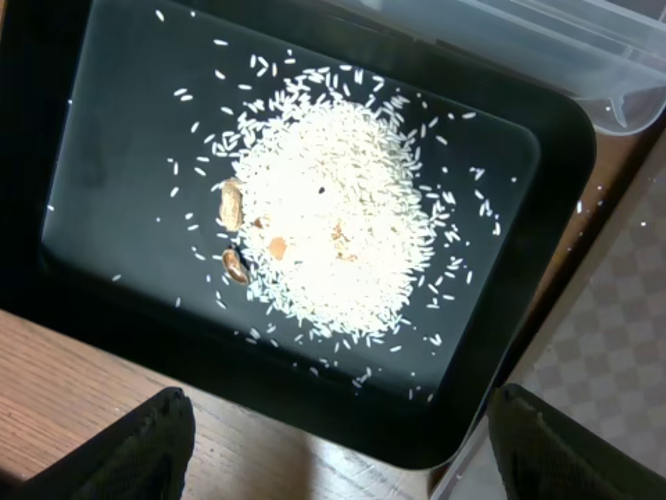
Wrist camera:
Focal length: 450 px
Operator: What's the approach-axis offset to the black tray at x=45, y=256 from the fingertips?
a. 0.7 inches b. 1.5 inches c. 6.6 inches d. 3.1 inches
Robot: c.
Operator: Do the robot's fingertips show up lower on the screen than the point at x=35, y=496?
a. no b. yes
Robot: a.
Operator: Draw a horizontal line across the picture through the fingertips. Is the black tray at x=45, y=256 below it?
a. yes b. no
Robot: b.
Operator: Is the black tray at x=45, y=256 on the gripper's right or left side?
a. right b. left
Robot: b.
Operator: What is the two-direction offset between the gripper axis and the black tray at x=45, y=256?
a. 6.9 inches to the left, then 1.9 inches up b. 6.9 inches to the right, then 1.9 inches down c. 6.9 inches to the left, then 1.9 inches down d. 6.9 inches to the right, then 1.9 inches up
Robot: c.
